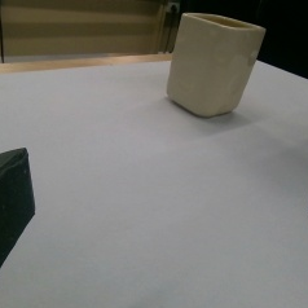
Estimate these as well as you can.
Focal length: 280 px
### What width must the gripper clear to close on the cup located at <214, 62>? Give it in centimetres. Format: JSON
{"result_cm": 9.9}

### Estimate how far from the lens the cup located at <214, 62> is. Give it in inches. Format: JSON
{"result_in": 12.3}

